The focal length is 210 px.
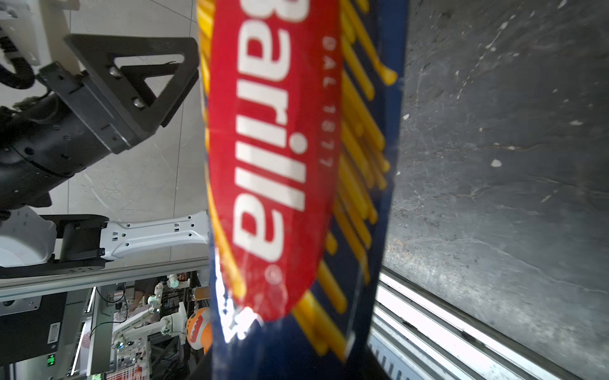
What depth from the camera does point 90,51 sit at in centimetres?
13.6

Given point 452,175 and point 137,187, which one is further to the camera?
point 137,187

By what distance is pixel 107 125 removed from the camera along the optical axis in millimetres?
158

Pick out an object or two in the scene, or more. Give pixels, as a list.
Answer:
- box [297,165]

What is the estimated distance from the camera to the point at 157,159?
66.4 centimetres

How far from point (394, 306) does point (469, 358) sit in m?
0.083

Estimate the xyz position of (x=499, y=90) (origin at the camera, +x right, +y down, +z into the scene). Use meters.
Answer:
(0.209, -0.094, 0.216)

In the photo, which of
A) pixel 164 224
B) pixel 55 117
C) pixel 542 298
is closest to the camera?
pixel 55 117

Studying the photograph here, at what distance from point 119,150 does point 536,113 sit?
0.364 m

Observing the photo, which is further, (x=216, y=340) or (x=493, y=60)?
(x=493, y=60)

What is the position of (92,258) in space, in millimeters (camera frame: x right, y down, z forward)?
(-360, 117, 384)

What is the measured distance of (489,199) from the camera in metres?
0.219

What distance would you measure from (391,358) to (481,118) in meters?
0.262

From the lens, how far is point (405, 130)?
28.9 centimetres

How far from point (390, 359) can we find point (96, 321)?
106.5 cm

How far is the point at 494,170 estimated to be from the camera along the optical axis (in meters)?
0.216

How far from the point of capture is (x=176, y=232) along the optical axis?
0.428m

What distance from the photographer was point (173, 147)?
0.680 meters
